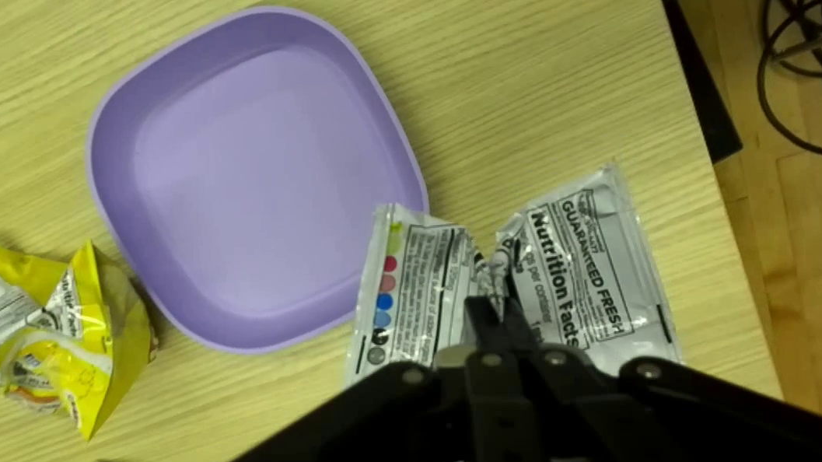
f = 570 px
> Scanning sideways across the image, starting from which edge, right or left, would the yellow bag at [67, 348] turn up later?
right
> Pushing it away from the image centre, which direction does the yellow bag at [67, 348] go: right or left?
left
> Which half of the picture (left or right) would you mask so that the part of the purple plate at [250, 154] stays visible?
right
